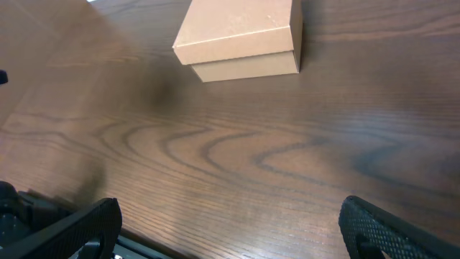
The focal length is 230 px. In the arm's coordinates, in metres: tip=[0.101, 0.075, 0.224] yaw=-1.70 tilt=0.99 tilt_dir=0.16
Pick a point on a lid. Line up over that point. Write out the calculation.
Lid: pixel (232, 29)
Spot straight below the gripper: (305, 243)
Gap right in the image: about -0.049 m
Gap up in the image: about 0.287 m
Image right, in the arm's axes = (cos(yaw), sin(yaw)) = (cos(-1.70), sin(-1.70)) = (-0.129, -0.992)
Image up, in the arm's axes = (-sin(yaw), cos(yaw)) = (0.992, -0.129)
Move = gap right * image right + gap up * image up = -0.049 * (-0.129, -0.992) + 0.287 * (0.992, -0.129) = (0.291, 0.012) m
Target = tip + move = (0.101, 0.075) + (0.291, 0.012) = (0.392, 0.087) m
Length of the move = sqrt(0.291^2 + 0.012^2) = 0.291 m
Lined up before the move (within 0.02 m)? 0.291 >= 0.02, so no
